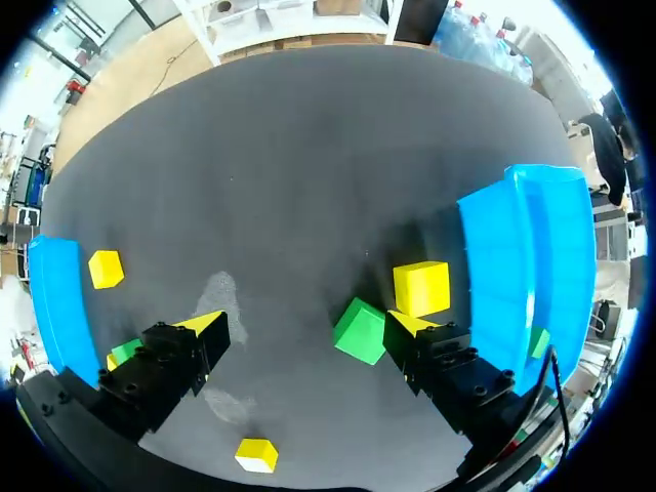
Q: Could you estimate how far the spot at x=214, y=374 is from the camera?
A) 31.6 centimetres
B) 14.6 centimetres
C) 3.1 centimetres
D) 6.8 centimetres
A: B) 14.6 centimetres
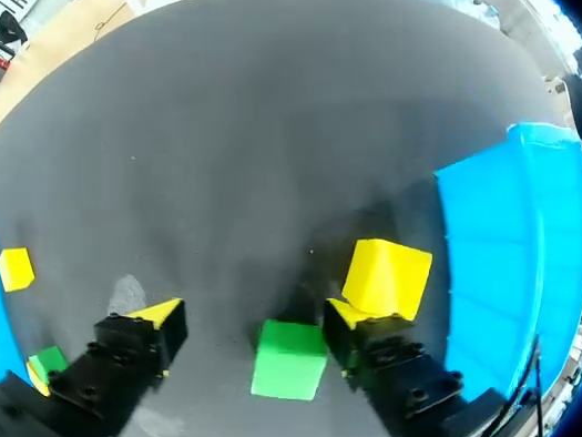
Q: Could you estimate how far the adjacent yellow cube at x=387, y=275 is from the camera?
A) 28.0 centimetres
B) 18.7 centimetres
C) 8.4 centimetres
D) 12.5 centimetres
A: C) 8.4 centimetres
